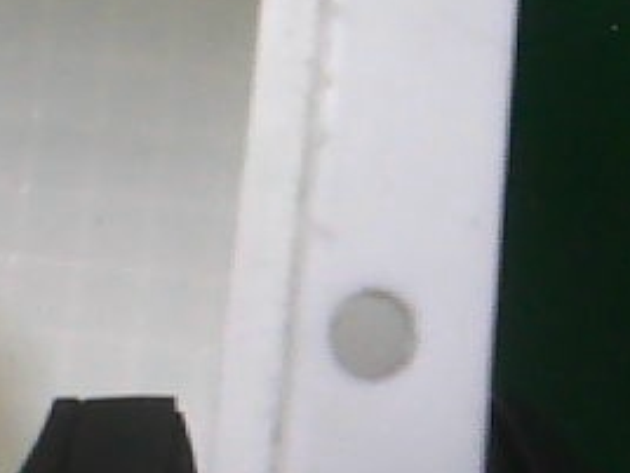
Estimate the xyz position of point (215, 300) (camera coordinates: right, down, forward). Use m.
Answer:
(-0.026, 0.016, 0.301)

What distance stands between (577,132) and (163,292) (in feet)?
0.376

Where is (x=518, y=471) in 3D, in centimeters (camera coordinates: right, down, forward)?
(1.6, 1.8, 9.3)

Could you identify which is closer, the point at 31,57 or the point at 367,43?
the point at 367,43

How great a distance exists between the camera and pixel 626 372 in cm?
29.5

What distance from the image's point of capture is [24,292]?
299mm

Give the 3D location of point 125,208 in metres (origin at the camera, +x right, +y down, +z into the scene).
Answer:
(-0.049, -0.007, 0.303)

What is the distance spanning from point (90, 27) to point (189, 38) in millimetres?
26

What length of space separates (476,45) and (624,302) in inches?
8.89

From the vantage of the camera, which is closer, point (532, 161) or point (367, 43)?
point (367, 43)

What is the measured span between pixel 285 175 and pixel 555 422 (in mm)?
227

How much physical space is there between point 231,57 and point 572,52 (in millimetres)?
89

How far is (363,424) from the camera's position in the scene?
0.078 metres

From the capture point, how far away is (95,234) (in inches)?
11.87

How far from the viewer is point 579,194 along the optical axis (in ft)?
0.980

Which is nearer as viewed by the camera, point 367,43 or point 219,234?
point 367,43

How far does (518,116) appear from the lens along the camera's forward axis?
300mm

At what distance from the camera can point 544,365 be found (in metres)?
0.293

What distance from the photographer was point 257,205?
0.084 meters

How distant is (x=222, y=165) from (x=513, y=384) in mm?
93

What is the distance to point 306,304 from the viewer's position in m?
0.079
